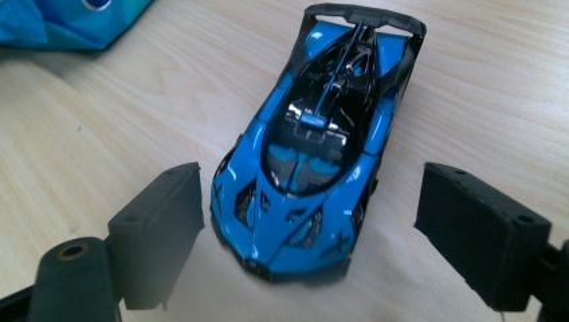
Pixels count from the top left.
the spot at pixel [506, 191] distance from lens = 5.4 in
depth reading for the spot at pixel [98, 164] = 6.6 in
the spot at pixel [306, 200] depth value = 4.7 in
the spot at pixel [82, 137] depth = 7.0 in
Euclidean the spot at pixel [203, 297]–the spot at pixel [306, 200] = 2.5 in
